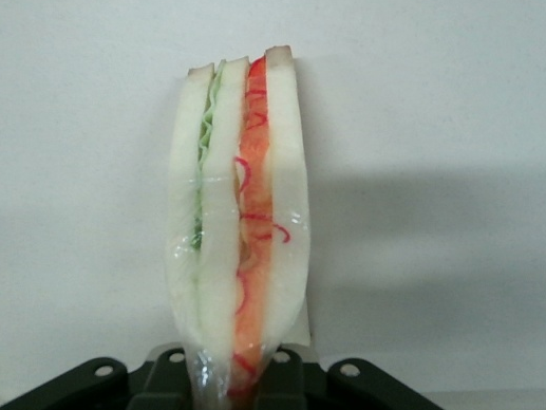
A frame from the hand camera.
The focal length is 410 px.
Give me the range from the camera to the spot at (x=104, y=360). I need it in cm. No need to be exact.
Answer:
About 12 centimetres.
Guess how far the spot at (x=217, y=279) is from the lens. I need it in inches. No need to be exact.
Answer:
About 5 inches.
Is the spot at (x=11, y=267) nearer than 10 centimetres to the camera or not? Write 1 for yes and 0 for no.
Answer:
0
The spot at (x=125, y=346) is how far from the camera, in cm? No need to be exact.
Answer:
About 22 centimetres.
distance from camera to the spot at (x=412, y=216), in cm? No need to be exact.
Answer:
About 20 centimetres.
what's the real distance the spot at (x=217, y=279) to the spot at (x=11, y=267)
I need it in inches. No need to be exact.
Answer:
About 6 inches.
